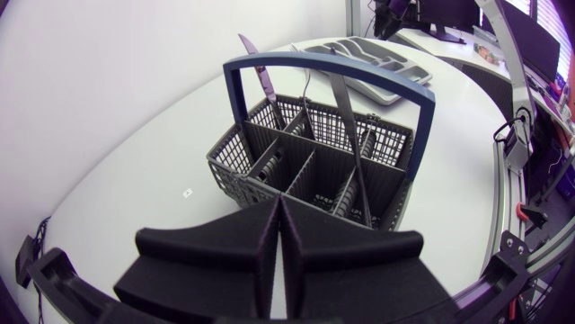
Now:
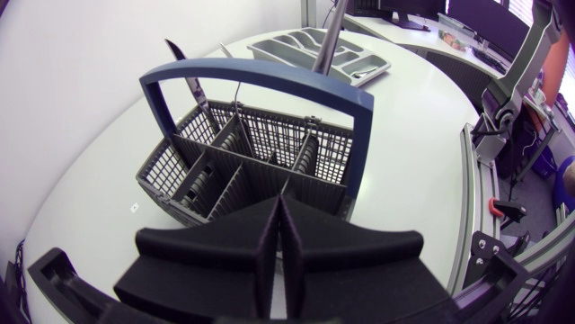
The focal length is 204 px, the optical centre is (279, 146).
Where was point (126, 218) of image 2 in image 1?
[176, 203]
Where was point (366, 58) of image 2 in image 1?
[410, 69]
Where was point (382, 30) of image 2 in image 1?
[421, 41]
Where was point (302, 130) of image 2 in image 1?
[363, 125]
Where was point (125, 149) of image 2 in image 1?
[177, 138]
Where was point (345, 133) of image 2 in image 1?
[400, 130]
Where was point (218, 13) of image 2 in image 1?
[268, 18]
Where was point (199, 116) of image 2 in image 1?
[267, 108]
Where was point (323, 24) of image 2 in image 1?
[365, 35]
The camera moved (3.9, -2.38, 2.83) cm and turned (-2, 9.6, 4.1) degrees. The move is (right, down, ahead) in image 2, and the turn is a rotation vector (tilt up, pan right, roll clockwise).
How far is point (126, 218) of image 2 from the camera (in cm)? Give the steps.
Match in image 1: (176, 203)
Lens distortion: too large to triangulate
Estimated depth ≈ 27.7 cm
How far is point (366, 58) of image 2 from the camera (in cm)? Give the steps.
Match in image 1: (410, 69)
Lens distortion: too large to triangulate
Estimated depth ≈ 52.5 cm
